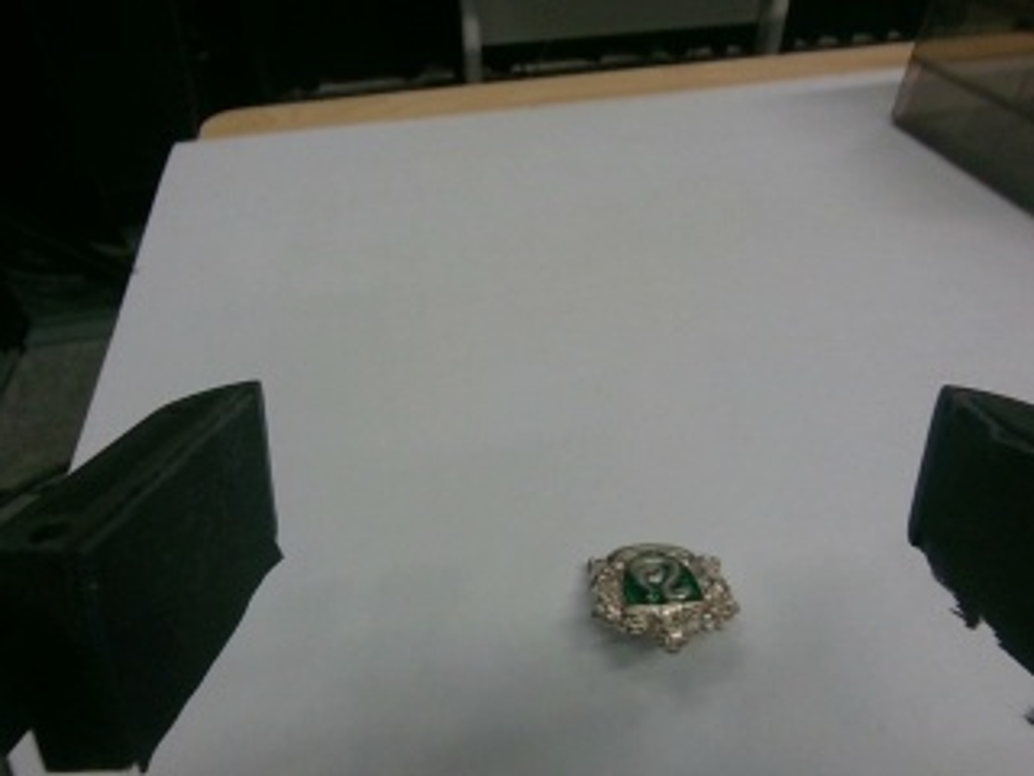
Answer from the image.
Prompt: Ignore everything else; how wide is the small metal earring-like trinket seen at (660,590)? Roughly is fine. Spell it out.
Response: three centimetres

